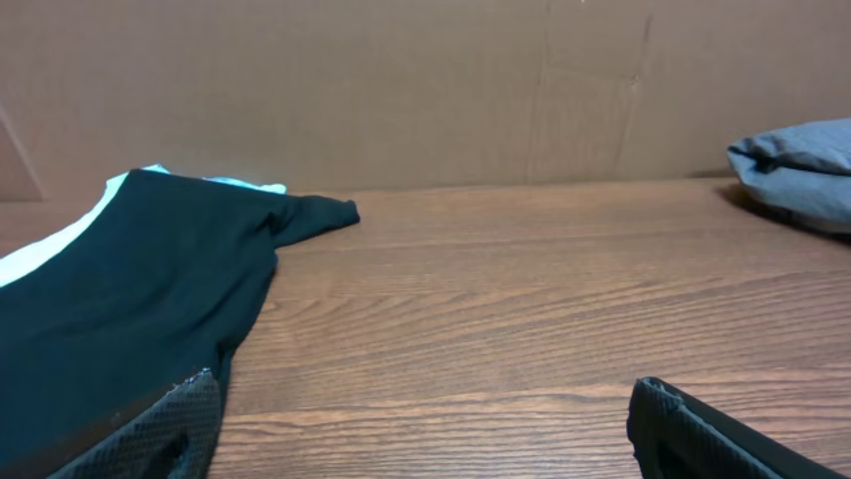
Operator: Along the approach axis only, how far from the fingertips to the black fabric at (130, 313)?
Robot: It's 216 mm.
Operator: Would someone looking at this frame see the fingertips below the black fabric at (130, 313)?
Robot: Yes.
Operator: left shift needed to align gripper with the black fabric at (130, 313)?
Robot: yes
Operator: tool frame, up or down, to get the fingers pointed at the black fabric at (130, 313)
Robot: Go down.
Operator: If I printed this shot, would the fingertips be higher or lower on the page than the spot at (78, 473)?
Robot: The fingertips are higher in the shot.
